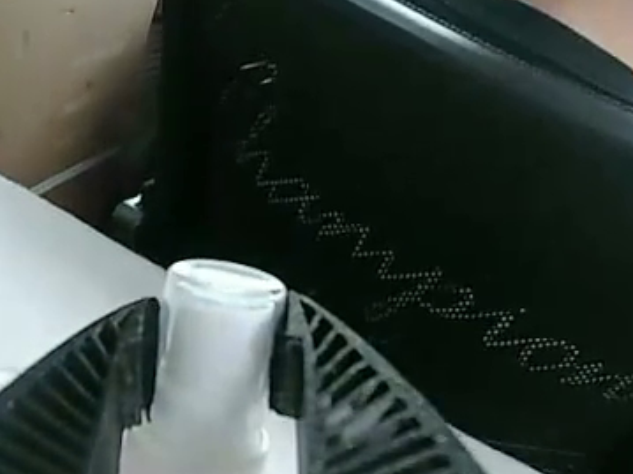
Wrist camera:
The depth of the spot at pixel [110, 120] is 50 inches.
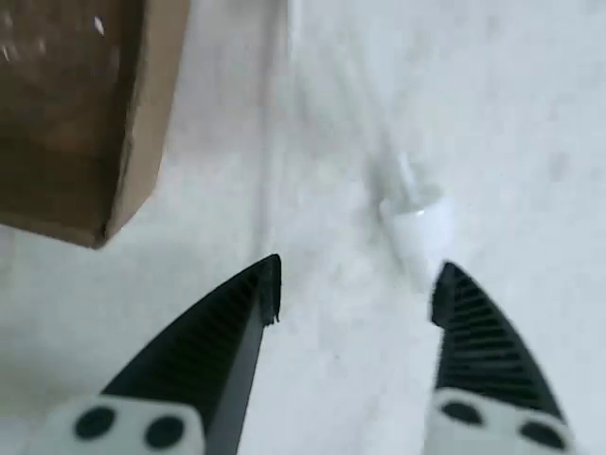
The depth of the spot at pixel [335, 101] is 6 inches.
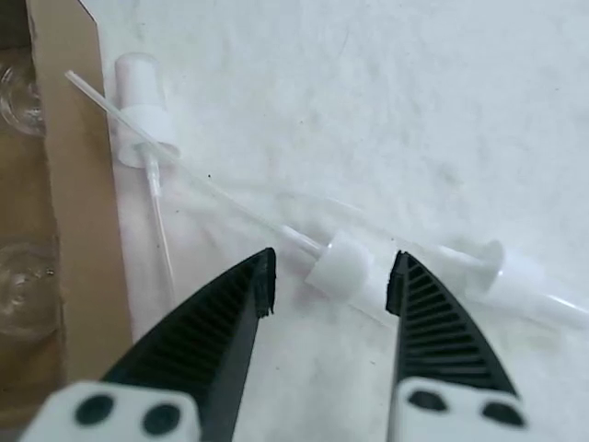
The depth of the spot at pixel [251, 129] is 7 inches.
